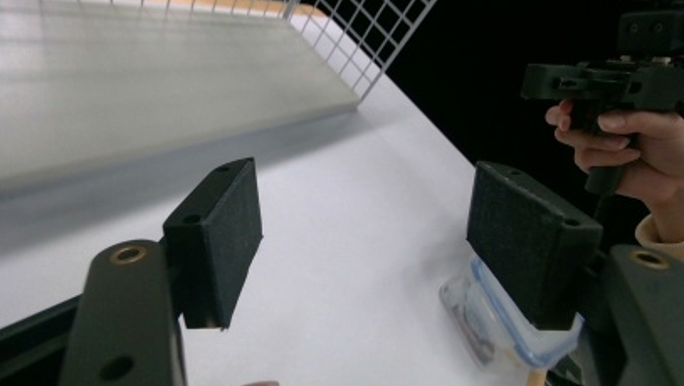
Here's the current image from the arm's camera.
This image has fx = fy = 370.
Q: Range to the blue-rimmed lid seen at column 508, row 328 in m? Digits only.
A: 0.265
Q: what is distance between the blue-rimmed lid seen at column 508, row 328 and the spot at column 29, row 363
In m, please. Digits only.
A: 0.279
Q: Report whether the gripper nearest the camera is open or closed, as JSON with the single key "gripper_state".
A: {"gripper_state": "open"}
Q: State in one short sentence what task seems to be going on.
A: Someone seems to be using hand-held grippers to handle items on a white table, though the exact task isn't clear.
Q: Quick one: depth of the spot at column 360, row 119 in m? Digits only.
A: 0.441
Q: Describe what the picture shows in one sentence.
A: Two black gripper jaws frame a white tabletop with a pale flat-topped object and a white wire grid at the back, a clear container with a blue-rimmed lid at the lower right, and a hand holding a black device at the upper right.
